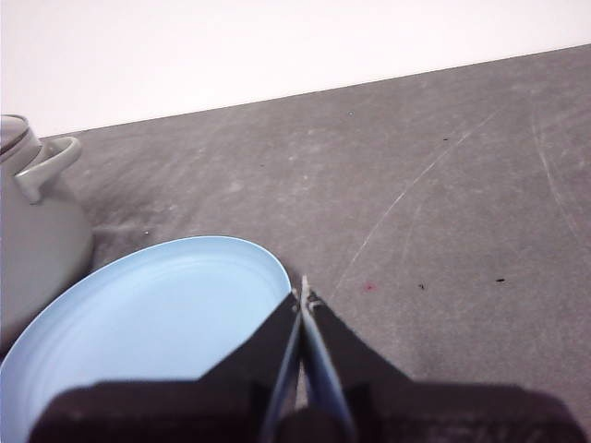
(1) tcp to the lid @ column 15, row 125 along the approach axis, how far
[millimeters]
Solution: 255 mm.
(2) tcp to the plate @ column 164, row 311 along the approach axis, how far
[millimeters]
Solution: 163 mm.
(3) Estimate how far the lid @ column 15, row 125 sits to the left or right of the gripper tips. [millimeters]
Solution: Around 250 mm to the left.
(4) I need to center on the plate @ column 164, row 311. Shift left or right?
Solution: Left!
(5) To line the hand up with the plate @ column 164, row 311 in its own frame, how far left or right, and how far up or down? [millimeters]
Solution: It's 107 mm to the left and 112 mm down in the gripper's frame.
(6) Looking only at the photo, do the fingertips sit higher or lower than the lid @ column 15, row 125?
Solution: In the photo, the fingertips appear lower than the lid @ column 15, row 125.
